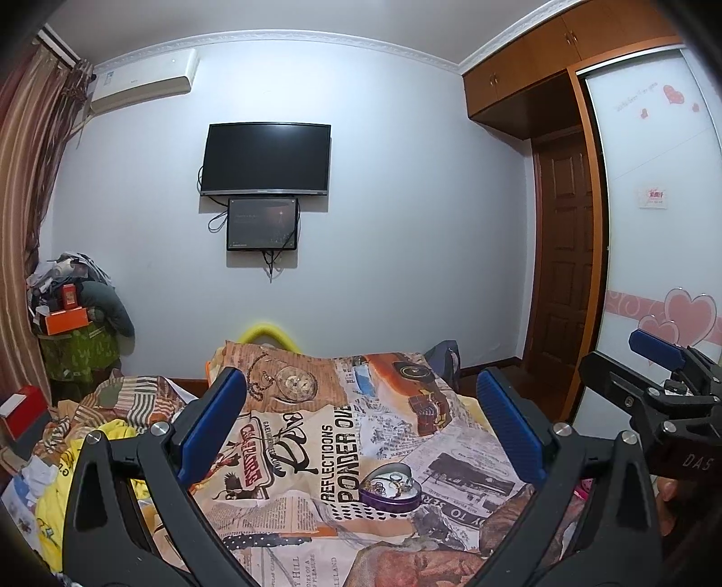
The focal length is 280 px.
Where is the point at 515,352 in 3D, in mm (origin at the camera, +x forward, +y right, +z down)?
(2197, 1390, 557)

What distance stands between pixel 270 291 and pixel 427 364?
97.6cm

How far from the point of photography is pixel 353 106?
1488 mm

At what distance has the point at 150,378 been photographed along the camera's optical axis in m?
0.850

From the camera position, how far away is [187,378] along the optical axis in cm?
143.6

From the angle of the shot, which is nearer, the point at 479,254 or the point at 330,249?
the point at 330,249

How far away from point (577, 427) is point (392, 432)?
1.174m

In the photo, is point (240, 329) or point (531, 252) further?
point (531, 252)

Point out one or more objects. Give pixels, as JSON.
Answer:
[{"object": "bed", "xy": [316, 538]}]

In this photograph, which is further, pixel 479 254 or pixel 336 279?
pixel 479 254

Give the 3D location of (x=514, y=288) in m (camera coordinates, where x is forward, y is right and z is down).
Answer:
(2.063, 1.264, -0.018)

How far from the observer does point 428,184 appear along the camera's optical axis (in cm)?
171.0

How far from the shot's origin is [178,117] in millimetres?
1181

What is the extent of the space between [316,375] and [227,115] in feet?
5.053

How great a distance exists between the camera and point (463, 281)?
189.7 cm

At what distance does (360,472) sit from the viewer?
42.3 centimetres

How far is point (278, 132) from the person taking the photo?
4.379ft

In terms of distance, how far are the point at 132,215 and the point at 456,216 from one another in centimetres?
212.6
